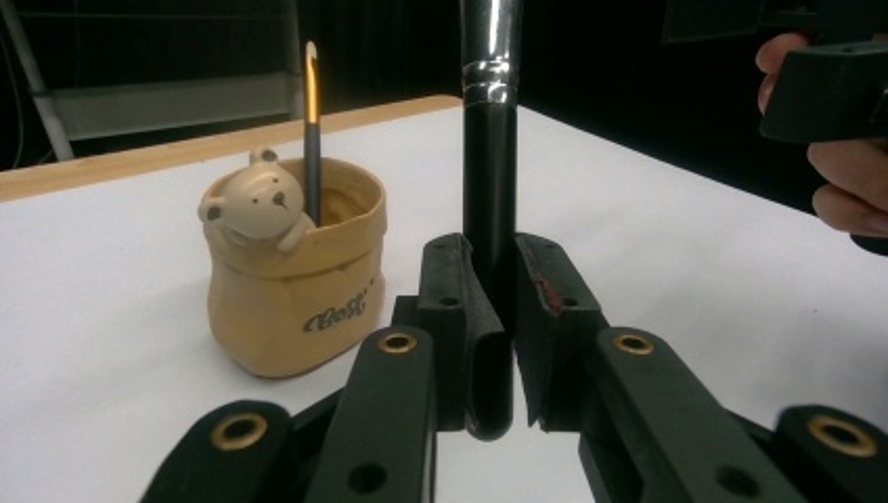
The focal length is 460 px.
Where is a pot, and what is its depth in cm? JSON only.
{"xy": [294, 304], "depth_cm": 18.6}
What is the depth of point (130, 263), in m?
0.265
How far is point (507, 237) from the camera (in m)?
0.090
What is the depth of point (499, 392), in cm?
9.0
